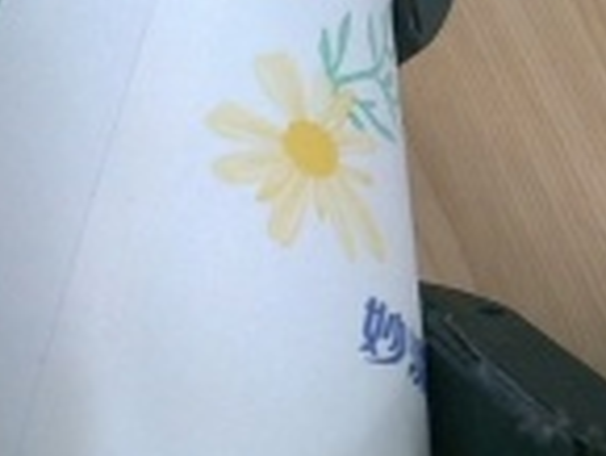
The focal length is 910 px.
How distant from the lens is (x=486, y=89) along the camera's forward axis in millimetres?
331

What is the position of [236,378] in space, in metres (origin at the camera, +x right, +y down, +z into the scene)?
(-0.005, 0.012, 0.072)

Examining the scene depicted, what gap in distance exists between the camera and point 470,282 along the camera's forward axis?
0.278m

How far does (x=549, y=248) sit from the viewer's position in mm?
292

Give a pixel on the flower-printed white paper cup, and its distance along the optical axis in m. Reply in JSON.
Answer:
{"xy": [156, 253], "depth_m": 0.072}

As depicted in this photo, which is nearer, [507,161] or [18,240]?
[18,240]

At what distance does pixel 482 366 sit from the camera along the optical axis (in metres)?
0.087

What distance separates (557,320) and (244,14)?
0.698 ft

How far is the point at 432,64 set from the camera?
33.5 cm

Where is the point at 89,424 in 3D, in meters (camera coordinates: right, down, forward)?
(-0.016, 0.015, 0.067)

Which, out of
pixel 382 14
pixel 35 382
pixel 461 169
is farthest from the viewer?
pixel 461 169

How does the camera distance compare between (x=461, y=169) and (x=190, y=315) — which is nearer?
(x=190, y=315)

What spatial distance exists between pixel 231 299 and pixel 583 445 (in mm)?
28

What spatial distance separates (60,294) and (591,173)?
267 millimetres

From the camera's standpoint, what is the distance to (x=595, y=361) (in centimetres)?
27.0

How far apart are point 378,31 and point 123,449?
4.9 centimetres

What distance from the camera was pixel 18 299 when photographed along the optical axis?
0.071 metres

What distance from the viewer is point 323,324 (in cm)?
7.8
